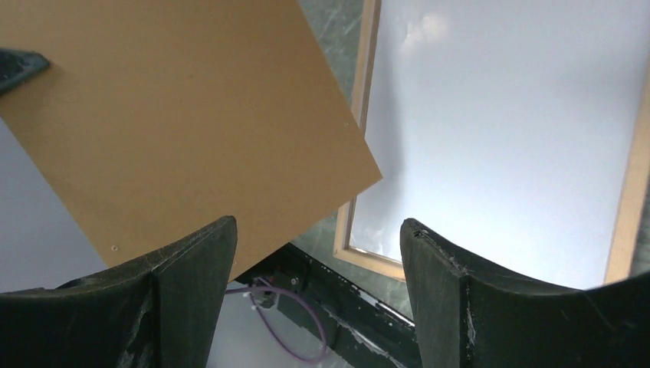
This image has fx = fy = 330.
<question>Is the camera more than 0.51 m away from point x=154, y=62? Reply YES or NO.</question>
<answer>NO</answer>
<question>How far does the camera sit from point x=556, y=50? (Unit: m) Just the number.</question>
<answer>0.348</answer>
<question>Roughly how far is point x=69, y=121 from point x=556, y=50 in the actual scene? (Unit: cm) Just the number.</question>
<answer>48.0</answer>
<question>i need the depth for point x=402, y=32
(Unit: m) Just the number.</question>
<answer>0.458</answer>
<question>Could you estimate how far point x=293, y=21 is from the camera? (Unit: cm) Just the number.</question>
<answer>37.6</answer>
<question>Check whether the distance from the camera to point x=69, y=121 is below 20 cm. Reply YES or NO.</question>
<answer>NO</answer>
